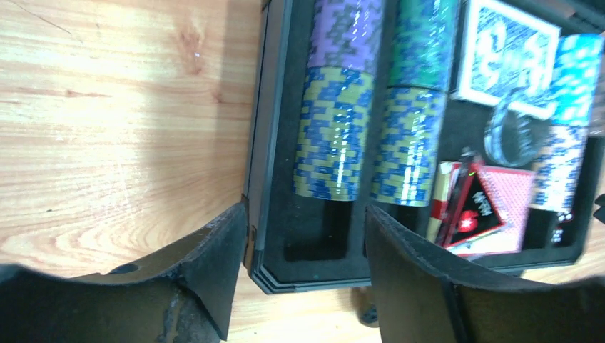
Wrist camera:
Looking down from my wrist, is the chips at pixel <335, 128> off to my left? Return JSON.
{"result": false}
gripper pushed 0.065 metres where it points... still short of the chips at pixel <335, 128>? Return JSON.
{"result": false}
